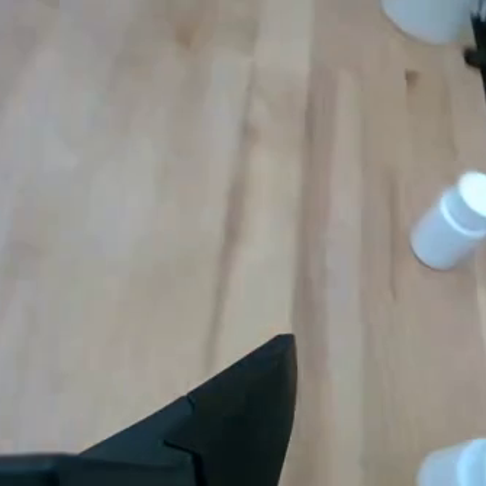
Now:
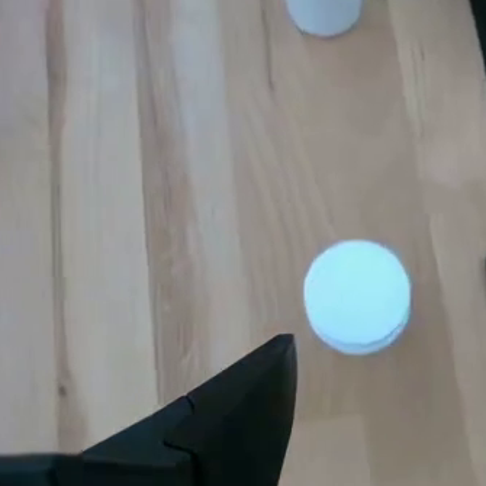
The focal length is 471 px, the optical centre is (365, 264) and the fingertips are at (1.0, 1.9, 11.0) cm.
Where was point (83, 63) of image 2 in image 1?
[254, 230]
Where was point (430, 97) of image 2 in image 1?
out of view
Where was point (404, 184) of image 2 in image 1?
[478, 389]
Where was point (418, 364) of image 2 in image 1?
out of view
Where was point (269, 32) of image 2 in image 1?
[394, 252]
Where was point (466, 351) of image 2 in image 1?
out of view
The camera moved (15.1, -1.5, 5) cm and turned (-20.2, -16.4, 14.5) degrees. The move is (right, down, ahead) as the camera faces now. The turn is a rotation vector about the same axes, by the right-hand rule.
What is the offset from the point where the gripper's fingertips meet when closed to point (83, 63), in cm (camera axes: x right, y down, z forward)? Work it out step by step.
In image 1: (254, 230)
Lens distortion: small
Without the rotation = (254, 230) rotated by (20.2, 16.4, -14.5) degrees = (360, 70)
Shift in x = 360 − 83 = 277 px
Pixels from centre = 360 − 365 = -5 px
Depth = (focal length × move right − pixels from centre × move ahead) ÷ shift = (471 × 15.1 − (-5) × 5) ÷ 277 = (7112.1 − (-25)) ÷ 277 = 7137.1 ÷ 277 = 25.8 cm
Right of the camera ≈ -15.6 cm
Down from the camera ≈ -11.2 cm
From the fingertips = (right, down, depth) − fingertips = (-15.6, -11.2, 25.8) − (1.0, 1.9, 11.0) = (-16.6, -13.1, 14.8) cm
If I closed now, would that point be between the fingertips? no
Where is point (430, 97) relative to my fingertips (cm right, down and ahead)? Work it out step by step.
In image 1: out of view, so can't triangulate
Estimated depth ≈ 24.9 cm
Right of the camera = (x − centre x) × depth ÷ focal length = (430 − 365) × 24.9 ÷ 471 = 3.4 cm
Down from the camera = (y − centre y) × depth ÷ focal length = (97 − 264) × 24.9 ÷ 471 = -8.8 cm
From the fingertips = (right, down, depth) − fingertips = (3.4, -8.8, 24.9) − (1.0, 1.9, 11.0) = (2.4, -10.7, 13.9) cm
If I closed now, would that point be between the fingertips? no
